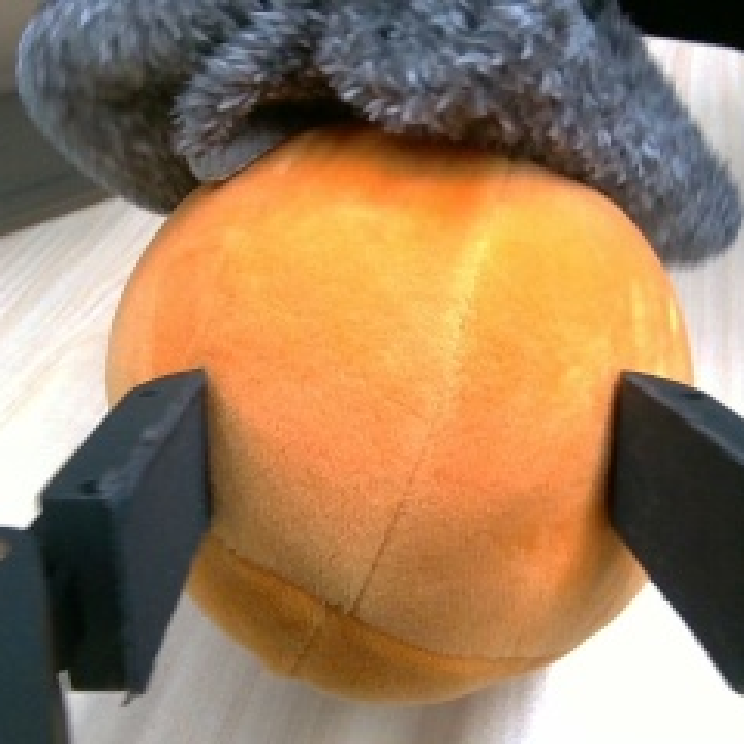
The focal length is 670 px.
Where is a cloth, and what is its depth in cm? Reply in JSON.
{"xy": [392, 79], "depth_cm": 9.0}
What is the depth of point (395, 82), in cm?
9.0
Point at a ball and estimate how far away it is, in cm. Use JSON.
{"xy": [392, 420], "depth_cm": 8.6}
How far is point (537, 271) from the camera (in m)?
0.091
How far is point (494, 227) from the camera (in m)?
0.091
